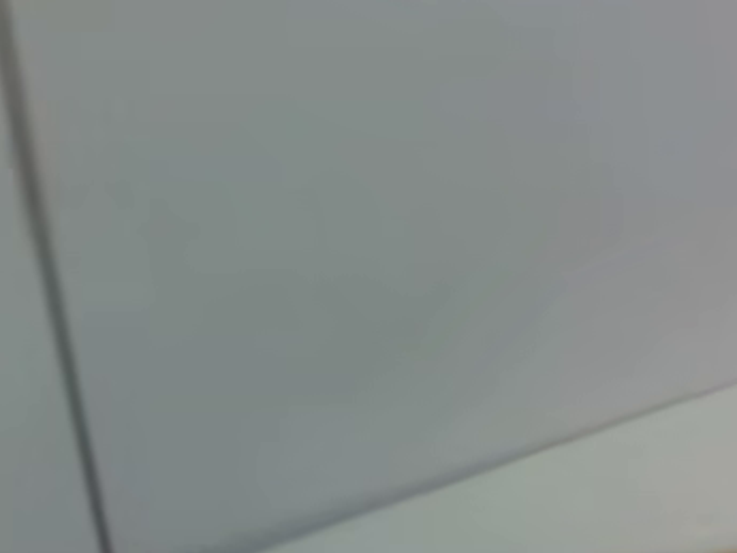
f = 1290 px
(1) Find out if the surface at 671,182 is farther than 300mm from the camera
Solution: Yes
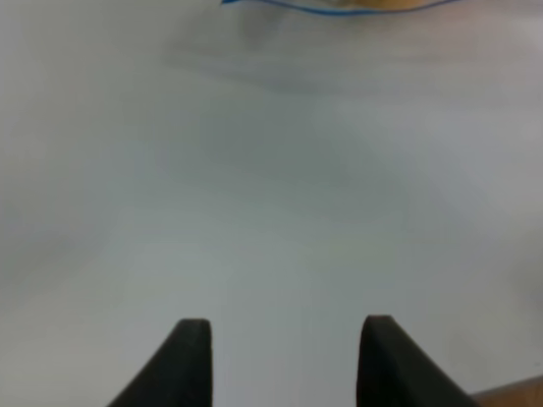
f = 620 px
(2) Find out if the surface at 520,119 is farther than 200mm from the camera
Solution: Yes
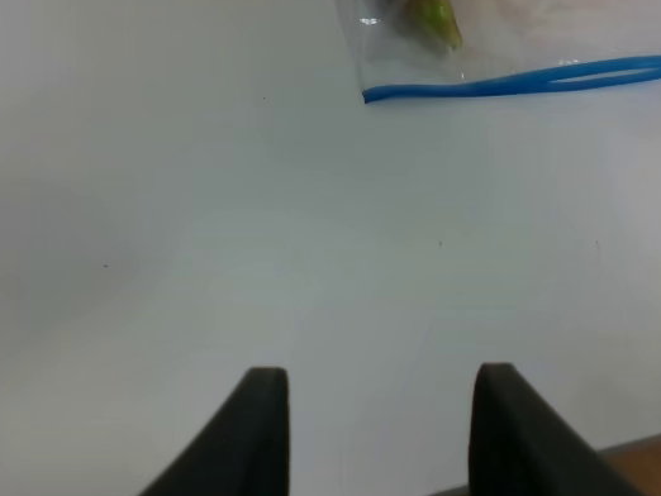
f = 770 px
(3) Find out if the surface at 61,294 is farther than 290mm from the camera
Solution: Yes
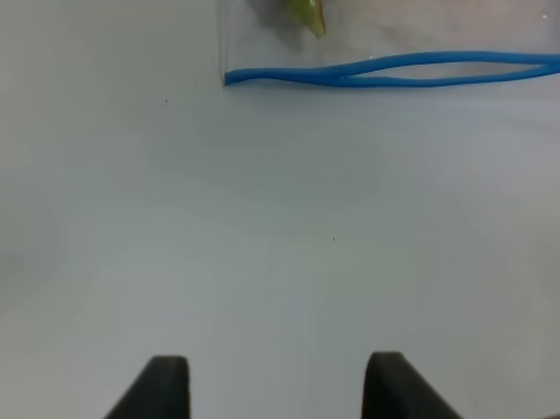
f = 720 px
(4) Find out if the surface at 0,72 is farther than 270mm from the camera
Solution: Yes
